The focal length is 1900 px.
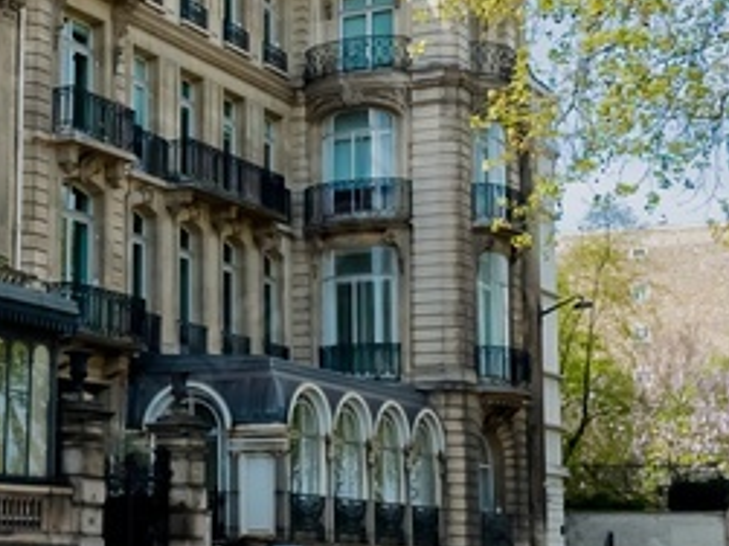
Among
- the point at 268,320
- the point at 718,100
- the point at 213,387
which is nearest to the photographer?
the point at 718,100

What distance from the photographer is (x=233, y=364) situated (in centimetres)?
3652

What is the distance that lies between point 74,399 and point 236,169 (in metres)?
13.9

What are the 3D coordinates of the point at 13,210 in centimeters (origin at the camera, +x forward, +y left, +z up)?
(3144, 586, 105)

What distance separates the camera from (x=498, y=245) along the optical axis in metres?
45.3

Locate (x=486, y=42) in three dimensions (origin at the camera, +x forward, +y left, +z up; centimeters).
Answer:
(4521, -275, 536)

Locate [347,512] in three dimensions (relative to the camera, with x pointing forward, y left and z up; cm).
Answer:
(3855, 38, -480)

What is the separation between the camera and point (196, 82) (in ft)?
133

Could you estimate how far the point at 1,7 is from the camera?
3162 cm

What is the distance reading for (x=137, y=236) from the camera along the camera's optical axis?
3786 centimetres

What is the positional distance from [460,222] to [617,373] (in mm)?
25169

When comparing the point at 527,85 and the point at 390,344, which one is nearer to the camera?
the point at 527,85

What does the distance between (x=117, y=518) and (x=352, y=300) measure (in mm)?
14979

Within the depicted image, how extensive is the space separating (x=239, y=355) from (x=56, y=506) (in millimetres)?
11731

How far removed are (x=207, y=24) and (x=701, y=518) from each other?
2622 centimetres

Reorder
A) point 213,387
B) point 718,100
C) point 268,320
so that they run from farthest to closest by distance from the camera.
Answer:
point 268,320 > point 213,387 > point 718,100

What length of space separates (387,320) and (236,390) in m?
8.85

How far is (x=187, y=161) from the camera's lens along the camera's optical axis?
39269 mm

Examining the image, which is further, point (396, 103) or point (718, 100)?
point (396, 103)

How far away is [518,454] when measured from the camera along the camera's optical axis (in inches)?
1844

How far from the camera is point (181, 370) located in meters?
36.2

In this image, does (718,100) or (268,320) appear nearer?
(718,100)

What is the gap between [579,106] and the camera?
19066 millimetres
